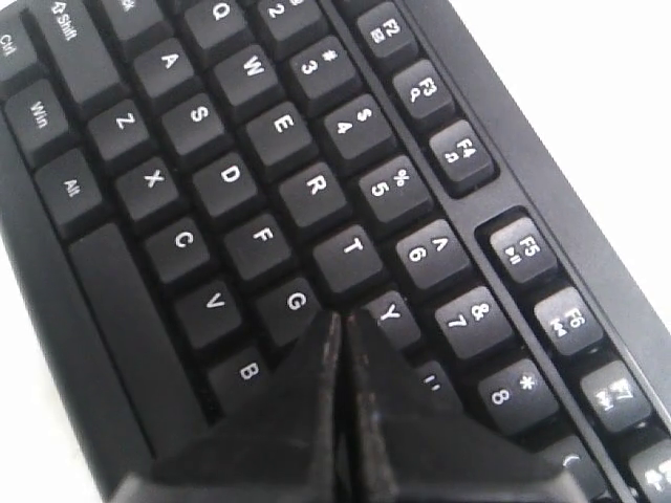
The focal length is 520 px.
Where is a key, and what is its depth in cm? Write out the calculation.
Pixel: (94, 86)
Endpoints: (54, 64), (101, 42)
Apparent span = sqrt((101 - 54)^2 + (64 - 42)^2) = 52 px
True span ≈ 1.5 cm
Distance from the camera = focal length * true span / apparent span = 520 * 1.5 / 52 = 15.0 cm
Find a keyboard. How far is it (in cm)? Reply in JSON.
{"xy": [224, 170], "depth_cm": 13.7}
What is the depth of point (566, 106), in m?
0.150
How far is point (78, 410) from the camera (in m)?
0.139
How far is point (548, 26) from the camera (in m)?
0.155
